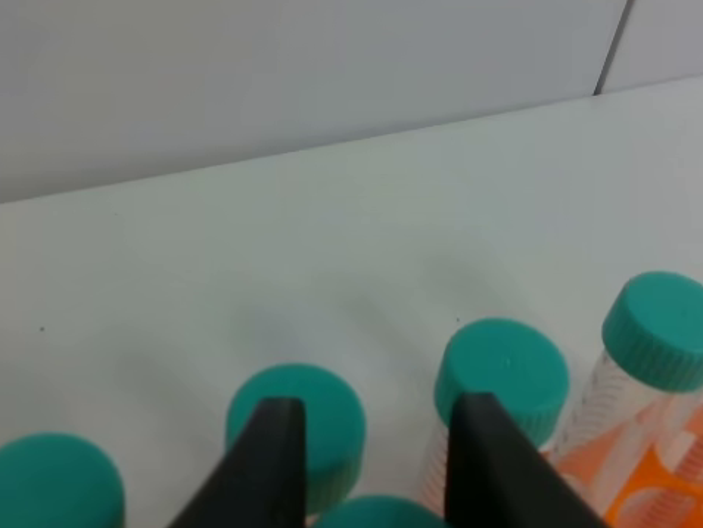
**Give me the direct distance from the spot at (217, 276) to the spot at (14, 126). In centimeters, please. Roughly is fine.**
10 cm

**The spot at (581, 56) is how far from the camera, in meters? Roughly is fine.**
0.47 m

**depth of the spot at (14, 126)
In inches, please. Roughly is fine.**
14 in

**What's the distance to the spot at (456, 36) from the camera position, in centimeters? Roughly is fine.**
42 cm

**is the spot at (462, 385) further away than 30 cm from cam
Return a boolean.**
False

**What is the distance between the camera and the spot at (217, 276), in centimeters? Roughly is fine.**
35 cm

